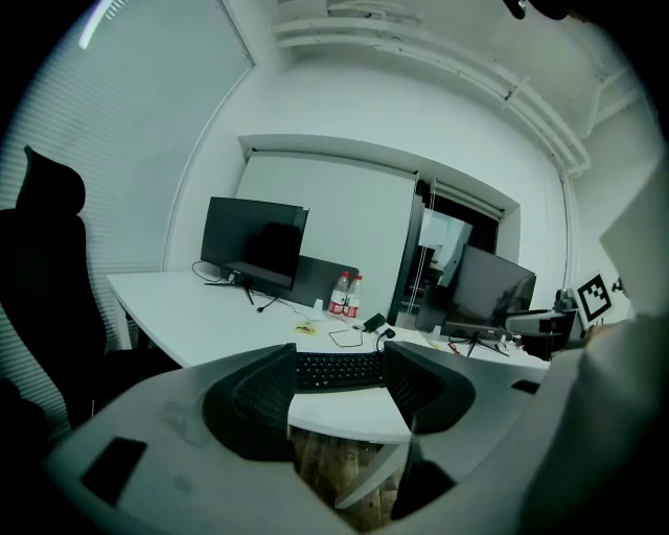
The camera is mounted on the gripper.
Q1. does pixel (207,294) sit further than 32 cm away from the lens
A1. Yes.

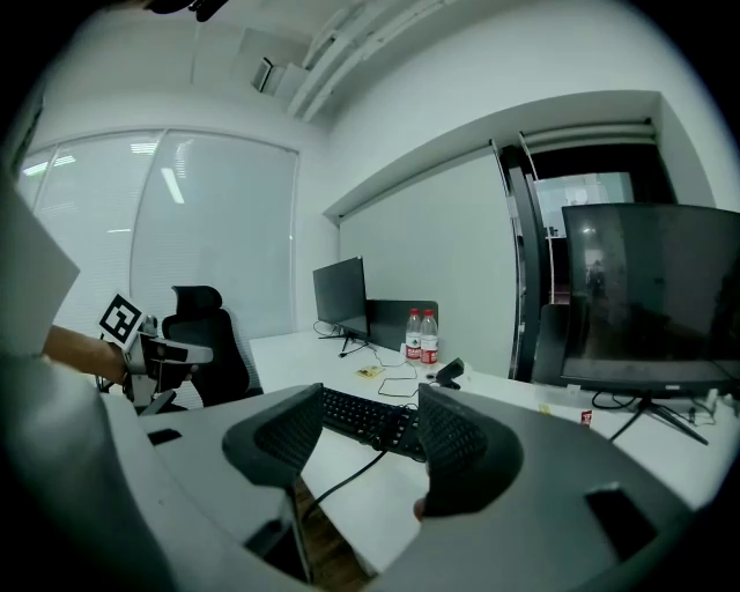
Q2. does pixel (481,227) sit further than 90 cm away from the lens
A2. No.

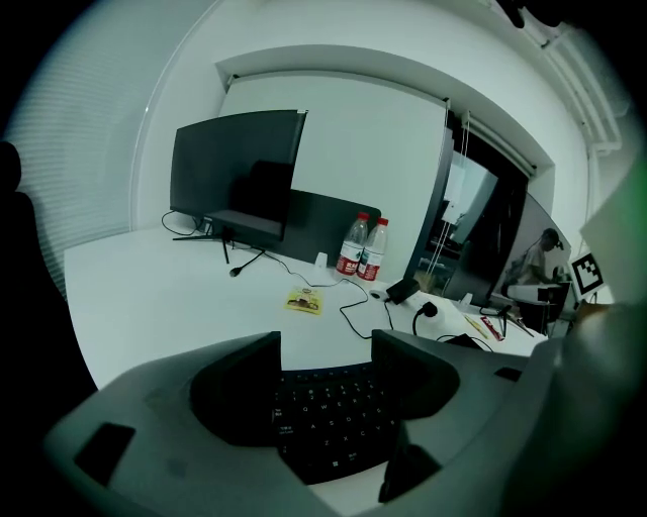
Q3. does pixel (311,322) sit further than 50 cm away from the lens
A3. No.

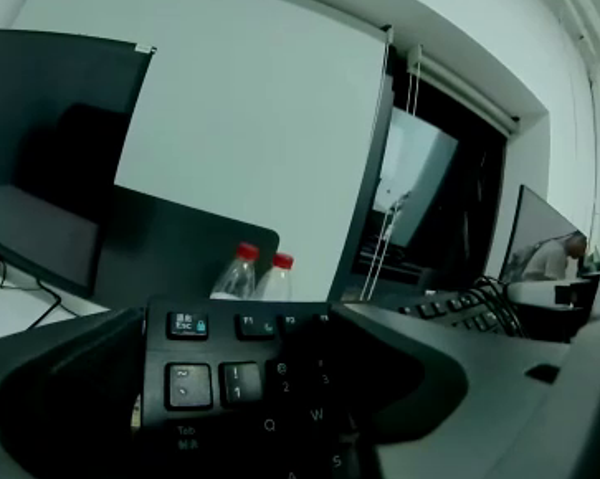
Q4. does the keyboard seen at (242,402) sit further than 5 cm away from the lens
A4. Yes.

